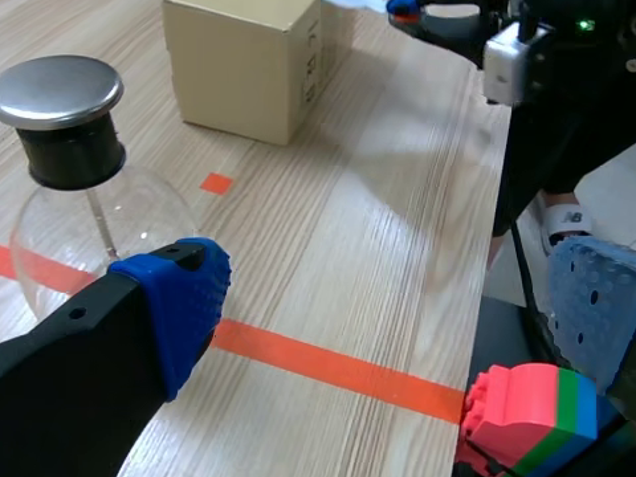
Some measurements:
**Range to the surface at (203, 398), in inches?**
11.3 in.

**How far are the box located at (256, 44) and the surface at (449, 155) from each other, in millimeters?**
178 mm.

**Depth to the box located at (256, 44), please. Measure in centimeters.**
36.3 cm.

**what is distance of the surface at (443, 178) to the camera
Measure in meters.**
0.410 m.

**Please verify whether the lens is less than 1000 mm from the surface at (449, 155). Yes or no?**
Yes.

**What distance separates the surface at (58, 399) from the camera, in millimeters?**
79 mm.

